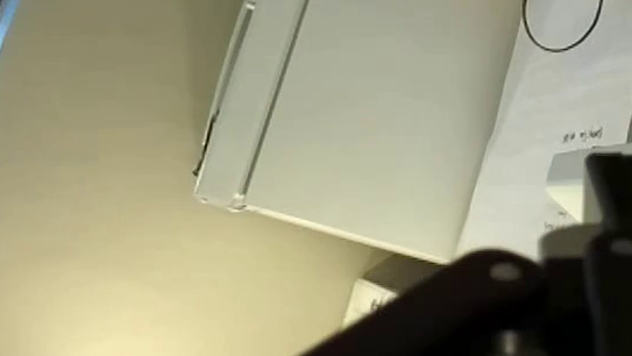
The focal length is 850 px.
depth to point [243, 95]: 1.76 metres
point [87, 56] depth (from camera): 2.27 metres
viewer distance to point [61, 268]: 2.27 metres
